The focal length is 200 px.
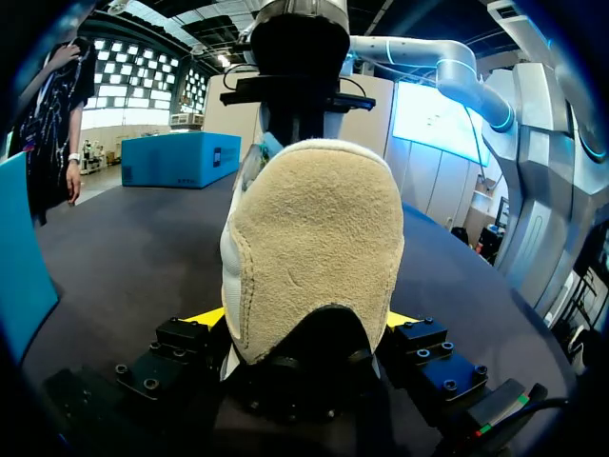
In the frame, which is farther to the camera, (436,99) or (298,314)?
(436,99)

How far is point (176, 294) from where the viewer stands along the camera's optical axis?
0.141m

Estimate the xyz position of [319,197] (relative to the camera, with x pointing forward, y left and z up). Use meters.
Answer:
(0.061, -0.005, 0.011)

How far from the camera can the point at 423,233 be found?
38.0 cm

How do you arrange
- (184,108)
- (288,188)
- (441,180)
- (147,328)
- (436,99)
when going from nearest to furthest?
(288,188) < (147,328) < (436,99) < (441,180) < (184,108)

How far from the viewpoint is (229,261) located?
0.069m

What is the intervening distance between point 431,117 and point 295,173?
2.163 meters

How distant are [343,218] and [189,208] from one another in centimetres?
33.8

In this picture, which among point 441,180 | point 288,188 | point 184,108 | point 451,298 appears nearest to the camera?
point 288,188

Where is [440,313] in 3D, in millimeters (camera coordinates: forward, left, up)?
(159, -141, -82)

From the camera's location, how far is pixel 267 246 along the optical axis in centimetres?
6.3

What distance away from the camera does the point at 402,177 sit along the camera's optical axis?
2.093 meters

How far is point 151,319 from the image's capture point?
0.110 meters

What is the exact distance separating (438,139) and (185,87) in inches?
231.54

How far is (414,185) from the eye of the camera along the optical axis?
86.20 inches

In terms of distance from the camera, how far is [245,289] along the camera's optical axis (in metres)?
0.065

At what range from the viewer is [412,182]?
2177mm

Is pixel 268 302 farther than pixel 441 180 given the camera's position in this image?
No

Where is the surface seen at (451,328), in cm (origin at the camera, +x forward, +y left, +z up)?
(13.8, -14.4, -9.2)

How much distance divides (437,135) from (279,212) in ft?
6.971

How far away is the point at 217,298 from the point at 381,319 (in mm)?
131

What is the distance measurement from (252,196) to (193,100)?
6.047 metres

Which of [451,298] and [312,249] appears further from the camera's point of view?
[451,298]
